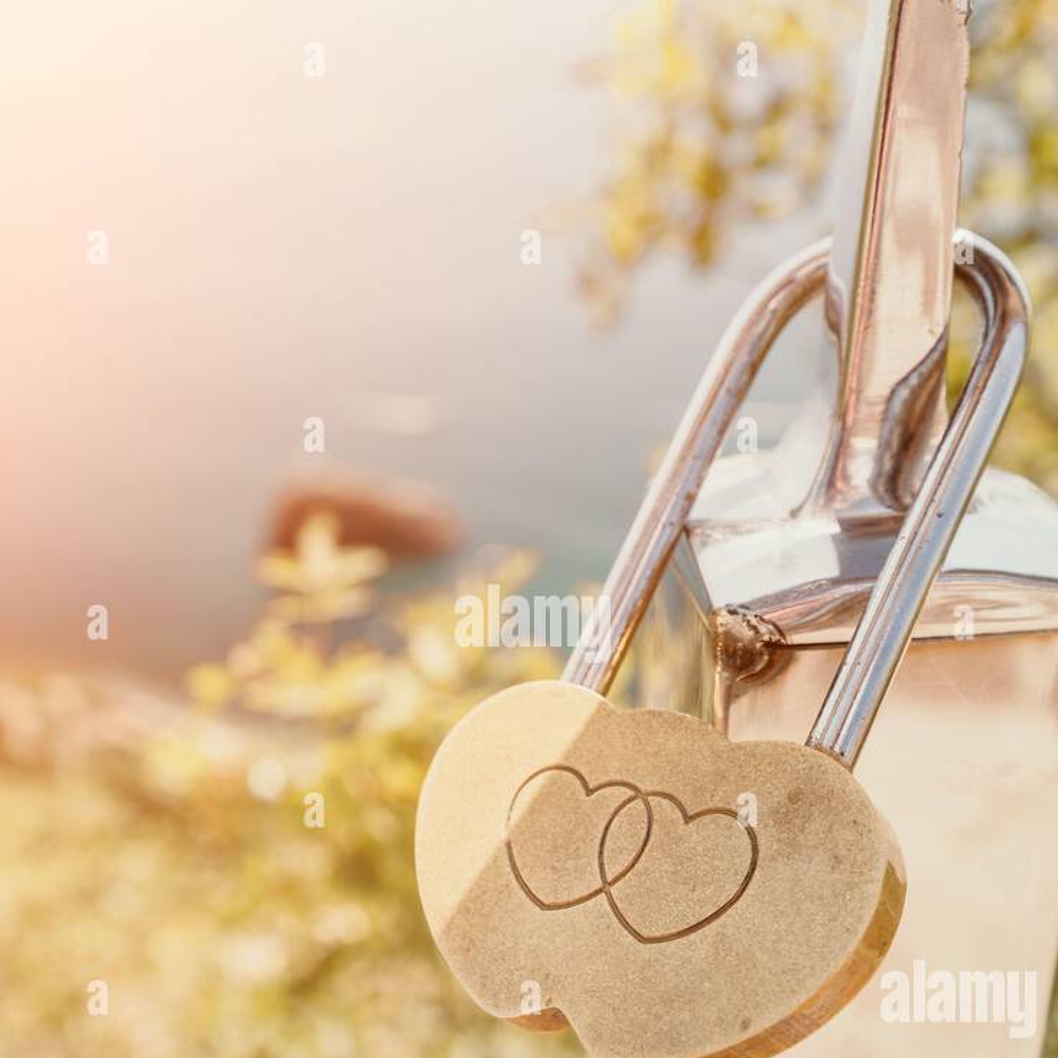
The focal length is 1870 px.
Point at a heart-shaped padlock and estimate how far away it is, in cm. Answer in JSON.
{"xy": [680, 809], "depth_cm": 21.5}
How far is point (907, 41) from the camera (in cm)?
22.0
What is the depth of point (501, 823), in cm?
22.2
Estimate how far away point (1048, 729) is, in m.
0.245
